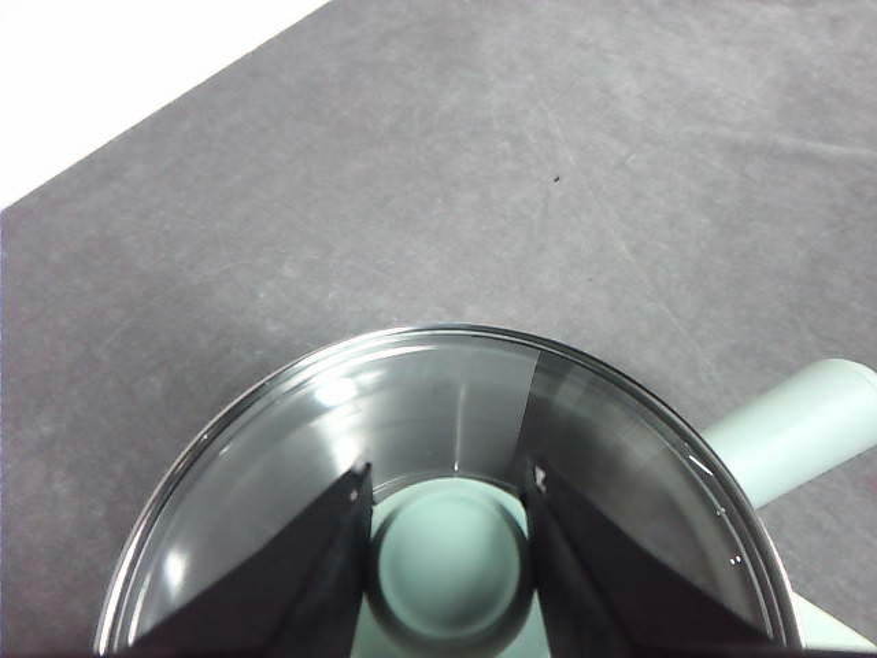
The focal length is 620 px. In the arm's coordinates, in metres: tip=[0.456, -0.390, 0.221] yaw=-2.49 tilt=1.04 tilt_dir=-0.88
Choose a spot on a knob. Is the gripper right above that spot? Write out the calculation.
Knob: pixel (450, 570)
Spot straight below the gripper: (453, 479)
Error right in the image ~ -0.001 m
Error up in the image ~ -0.019 m
Image right, in the arm's axes = (cos(yaw), sin(yaw)) = (cos(-2.49), sin(-2.49)) = (-0.795, -0.606)
Image up, in the arm's axes = (-sin(yaw), cos(yaw)) = (0.606, -0.795)
Move = error right * image right + error up * image up = -0.001 * (-0.795, -0.606) + (-0.019) * (0.606, -0.795) = (-0.011, 0.016) m
Goal = tip + move = (0.456, -0.390) + (-0.011, 0.016) = (0.445, -0.374) m
Length of the move = sqrt((-0.011)**2 + 0.016**2) = 0.019 m
Lined up (within 0.02 m)? 0.019 < 0.02, so yes
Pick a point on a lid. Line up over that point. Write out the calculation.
Lid: pixel (413, 410)
Spot straight below the gripper: (453, 479)
Error right in the image ~ -0.016 m
Error up in the image ~ 0.048 m
Image right, in the arm's axes = (cos(yaw), sin(yaw)) = (cos(-2.49), sin(-2.49)) = (-0.795, -0.606)
Image up, in the arm's axes = (-sin(yaw), cos(yaw)) = (0.606, -0.795)
Move = error right * image right + error up * image up = -0.016 * (-0.795, -0.606) + 0.048 * (0.606, -0.795) = (0.042, -0.028) m
Goal = tip + move = (0.456, -0.390) + (0.042, -0.028) = (0.498, -0.418) m
Length of the move = sqrt(0.042**2 + (-0.028)**2) = 0.050 m
Lined up before moving (within 0.02 m)? 0.050 >= 0.02, so no
